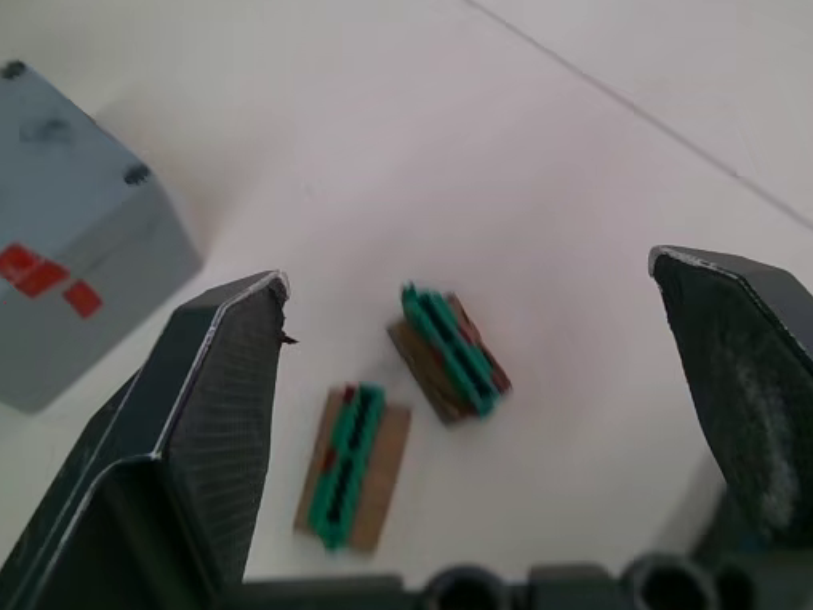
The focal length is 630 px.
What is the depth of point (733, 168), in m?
0.236
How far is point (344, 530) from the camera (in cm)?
17.0
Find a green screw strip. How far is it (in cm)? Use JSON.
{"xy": [335, 505], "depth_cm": 17.3}
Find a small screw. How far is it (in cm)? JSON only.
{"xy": [15, 68], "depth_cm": 18.6}
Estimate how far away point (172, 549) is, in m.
0.064
